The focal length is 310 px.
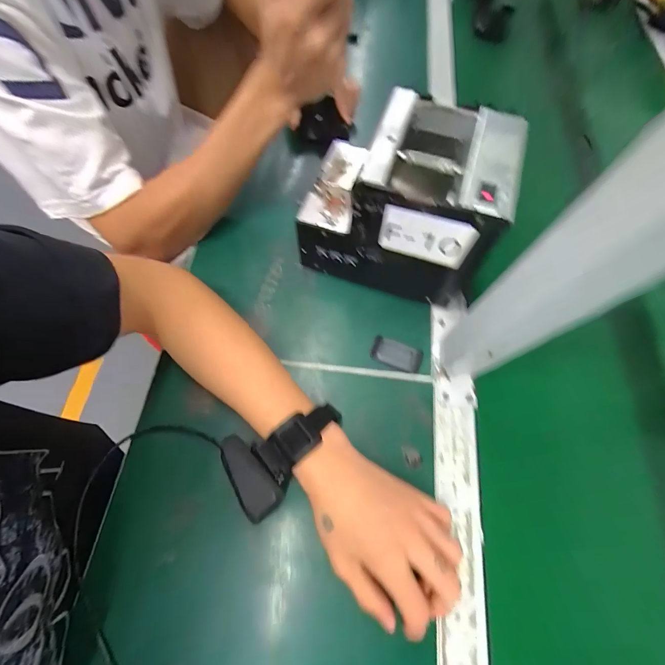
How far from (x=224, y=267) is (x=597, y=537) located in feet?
1.843

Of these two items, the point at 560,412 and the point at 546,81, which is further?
the point at 546,81

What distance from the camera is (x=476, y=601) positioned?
10.44 inches

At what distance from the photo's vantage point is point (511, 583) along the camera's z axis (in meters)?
0.387

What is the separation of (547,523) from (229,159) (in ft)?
1.943

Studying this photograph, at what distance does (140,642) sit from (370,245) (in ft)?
1.304

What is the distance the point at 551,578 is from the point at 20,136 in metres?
0.743

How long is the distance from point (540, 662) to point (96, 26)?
84.2cm

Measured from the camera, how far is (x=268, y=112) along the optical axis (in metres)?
0.324

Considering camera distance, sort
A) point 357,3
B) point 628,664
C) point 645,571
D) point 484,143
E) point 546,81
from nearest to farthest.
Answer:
point 484,143 < point 628,664 < point 645,571 < point 357,3 < point 546,81

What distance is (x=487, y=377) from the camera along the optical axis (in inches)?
18.29

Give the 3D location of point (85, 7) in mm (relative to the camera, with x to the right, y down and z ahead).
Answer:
(-258, -339, 324)

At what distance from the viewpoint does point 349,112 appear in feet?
1.465

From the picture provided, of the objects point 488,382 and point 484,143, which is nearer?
point 484,143

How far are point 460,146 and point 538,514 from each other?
466mm

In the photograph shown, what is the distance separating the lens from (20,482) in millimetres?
221

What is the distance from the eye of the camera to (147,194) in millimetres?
364

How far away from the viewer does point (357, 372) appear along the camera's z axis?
336mm

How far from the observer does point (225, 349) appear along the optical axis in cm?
28.9

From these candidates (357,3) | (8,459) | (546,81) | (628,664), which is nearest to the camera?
(8,459)

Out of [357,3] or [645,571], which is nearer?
[645,571]

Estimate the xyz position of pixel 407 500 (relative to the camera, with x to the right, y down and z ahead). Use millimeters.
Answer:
(62, 139, 256)

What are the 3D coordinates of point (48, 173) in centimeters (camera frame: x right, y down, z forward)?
(-28.7, -16.1, 31.4)
